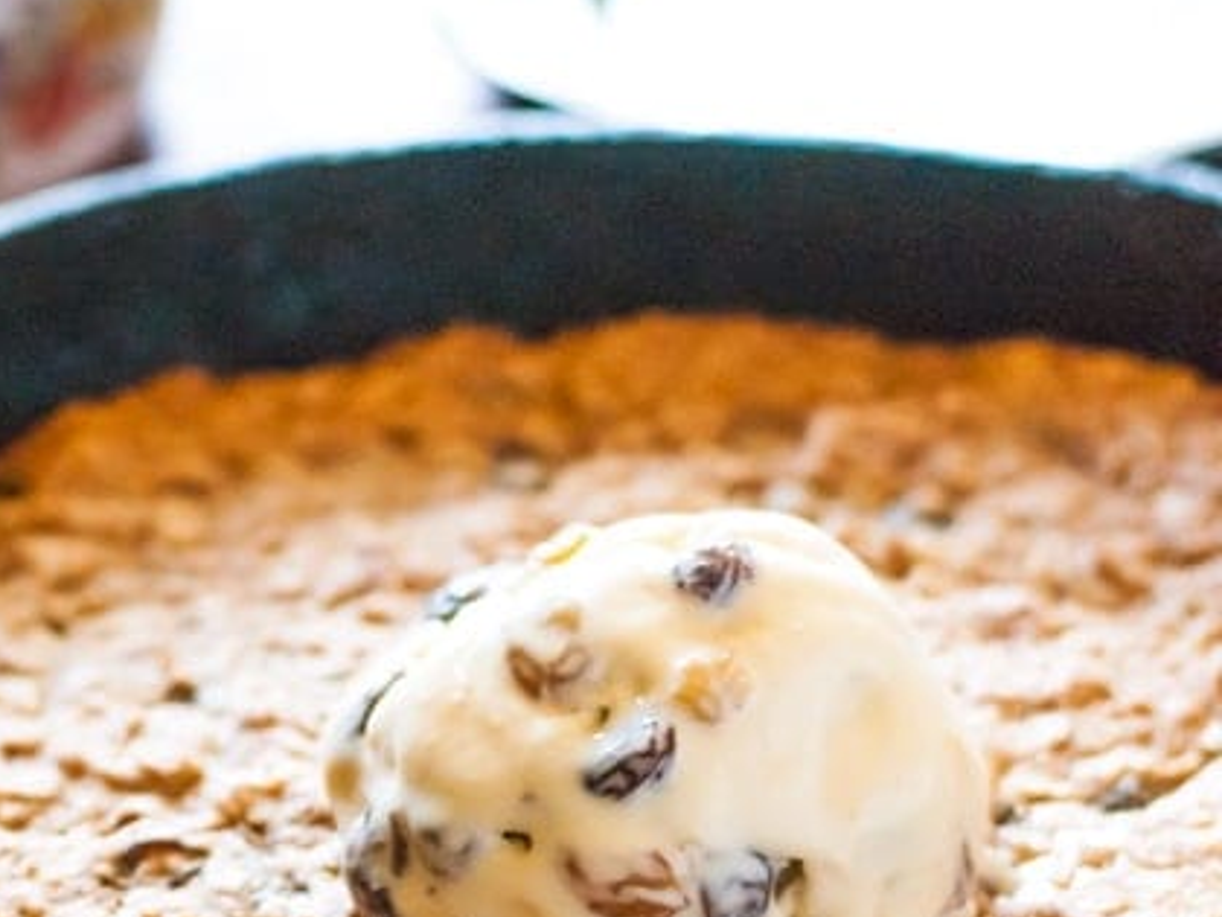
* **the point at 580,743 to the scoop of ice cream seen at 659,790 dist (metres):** 0.009
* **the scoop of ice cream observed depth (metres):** 0.435
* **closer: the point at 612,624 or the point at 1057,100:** point at 612,624
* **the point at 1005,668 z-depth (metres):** 0.495
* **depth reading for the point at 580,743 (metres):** 0.438
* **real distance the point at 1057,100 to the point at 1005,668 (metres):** 0.138
